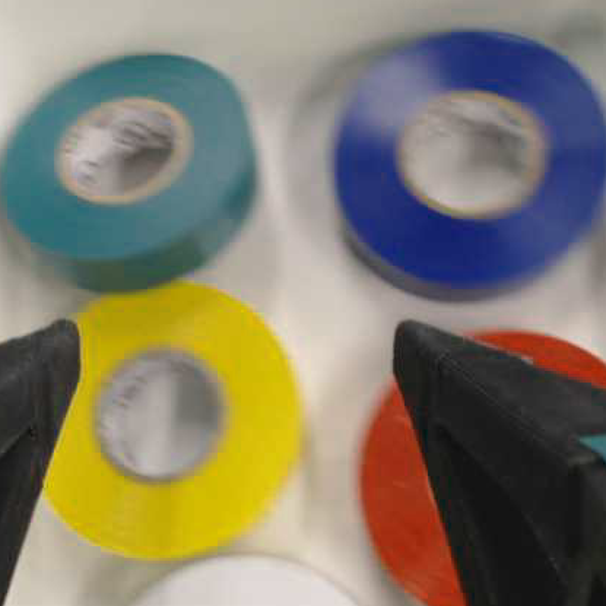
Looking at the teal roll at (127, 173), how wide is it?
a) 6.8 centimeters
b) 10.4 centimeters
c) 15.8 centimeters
a
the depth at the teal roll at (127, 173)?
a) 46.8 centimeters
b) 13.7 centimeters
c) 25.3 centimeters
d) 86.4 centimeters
c
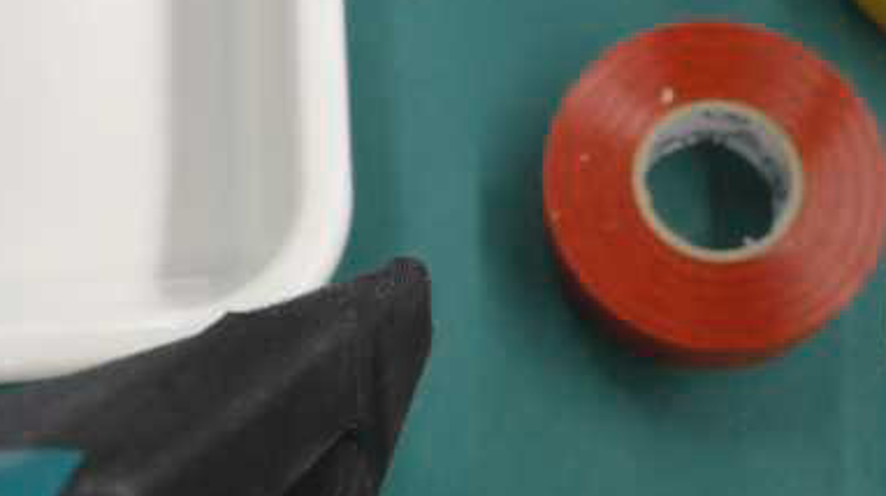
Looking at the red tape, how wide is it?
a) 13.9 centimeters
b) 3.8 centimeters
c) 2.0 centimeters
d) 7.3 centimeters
d
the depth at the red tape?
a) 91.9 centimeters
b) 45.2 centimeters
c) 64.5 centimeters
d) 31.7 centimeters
d
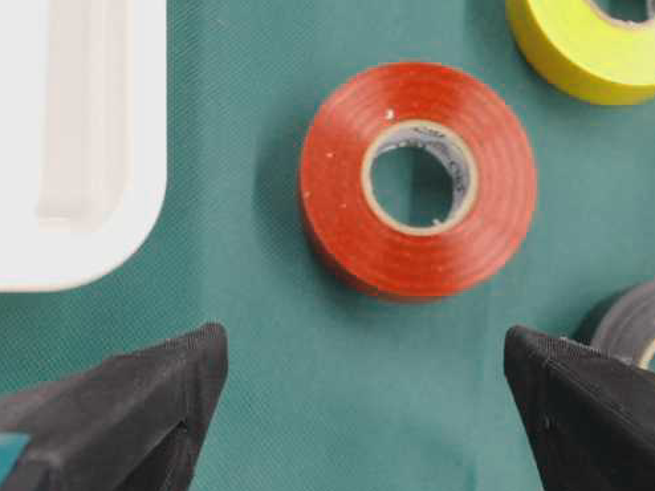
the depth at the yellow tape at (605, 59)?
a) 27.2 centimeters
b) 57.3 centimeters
a
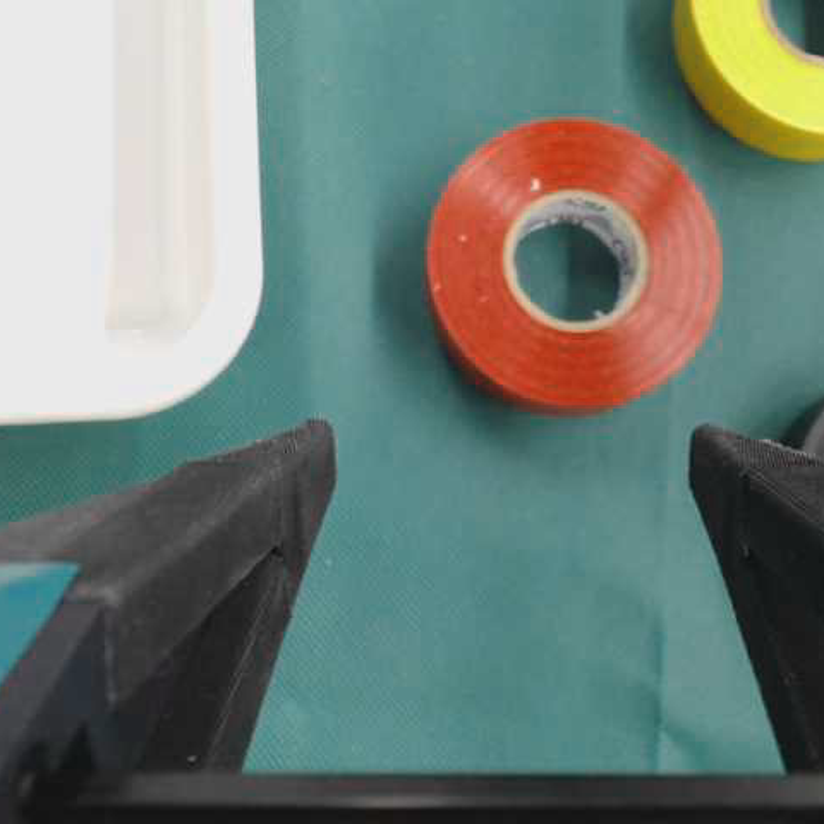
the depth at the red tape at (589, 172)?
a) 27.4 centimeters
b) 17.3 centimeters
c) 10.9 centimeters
a
